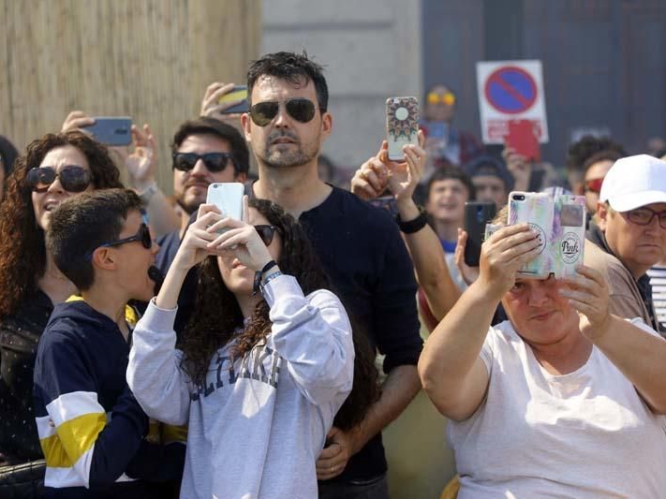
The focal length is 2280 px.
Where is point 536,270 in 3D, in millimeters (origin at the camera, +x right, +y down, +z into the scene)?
(559, 57, 6260)

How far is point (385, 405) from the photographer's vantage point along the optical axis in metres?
7.35

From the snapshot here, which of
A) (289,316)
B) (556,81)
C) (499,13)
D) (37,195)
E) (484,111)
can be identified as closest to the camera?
(289,316)

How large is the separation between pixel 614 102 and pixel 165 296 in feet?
78.3

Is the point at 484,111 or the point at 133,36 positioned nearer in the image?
the point at 133,36

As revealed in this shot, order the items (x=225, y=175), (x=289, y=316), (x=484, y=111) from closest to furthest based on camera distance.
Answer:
(x=289, y=316), (x=225, y=175), (x=484, y=111)

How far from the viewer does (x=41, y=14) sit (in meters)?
10.7

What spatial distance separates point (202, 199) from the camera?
372 inches

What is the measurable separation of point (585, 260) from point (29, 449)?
203cm

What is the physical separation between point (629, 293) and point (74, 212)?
1.91 metres

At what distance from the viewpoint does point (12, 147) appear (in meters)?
9.47

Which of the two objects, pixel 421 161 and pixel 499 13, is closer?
pixel 421 161

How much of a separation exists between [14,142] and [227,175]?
156 centimetres

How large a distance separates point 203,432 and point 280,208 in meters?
0.90

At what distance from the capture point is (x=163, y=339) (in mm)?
6439

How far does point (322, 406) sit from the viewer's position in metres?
6.62

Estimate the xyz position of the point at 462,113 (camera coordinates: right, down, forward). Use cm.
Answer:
(164, -172, 2888)

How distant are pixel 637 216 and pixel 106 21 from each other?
139 inches

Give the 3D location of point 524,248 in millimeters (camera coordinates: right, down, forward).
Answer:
(518, -3, 6170)

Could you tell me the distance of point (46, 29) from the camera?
35.1 ft

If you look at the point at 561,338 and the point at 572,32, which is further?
the point at 572,32

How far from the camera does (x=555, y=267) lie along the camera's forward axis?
6249mm

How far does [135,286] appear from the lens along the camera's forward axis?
23.6 feet
